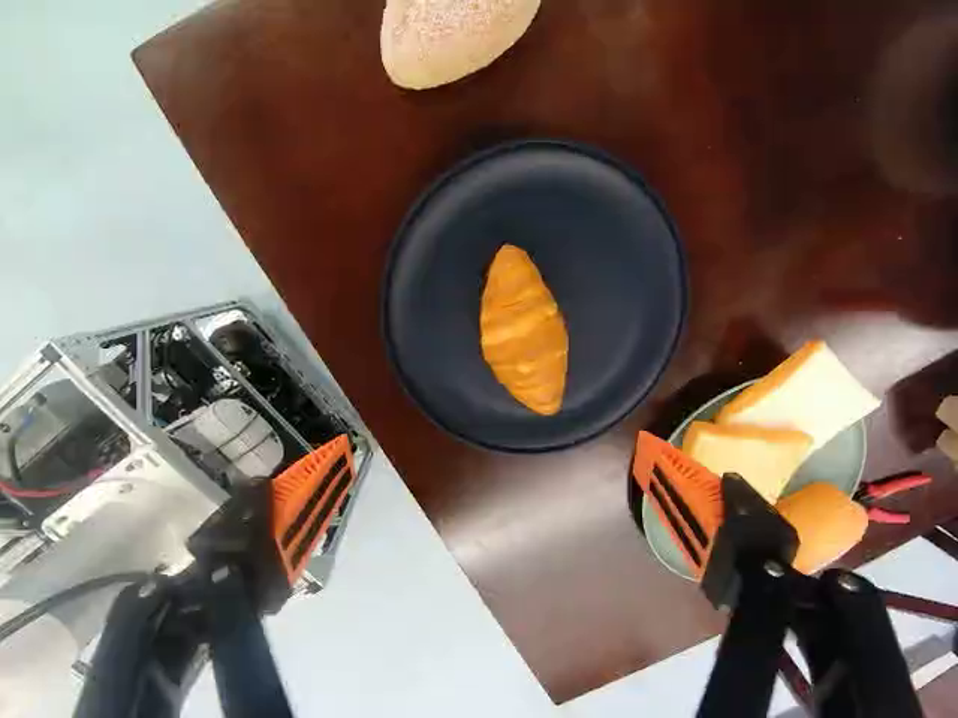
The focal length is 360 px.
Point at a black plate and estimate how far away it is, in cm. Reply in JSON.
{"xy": [614, 299], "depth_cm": 30.9}
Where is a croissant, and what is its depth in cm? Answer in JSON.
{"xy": [524, 334], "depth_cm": 26.7}
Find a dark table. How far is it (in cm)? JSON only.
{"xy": [524, 600], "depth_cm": 41.0}
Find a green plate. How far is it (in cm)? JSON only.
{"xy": [849, 456], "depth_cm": 37.9}
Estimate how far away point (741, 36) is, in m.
0.262
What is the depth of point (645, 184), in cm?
27.1
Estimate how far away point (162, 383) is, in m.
0.640
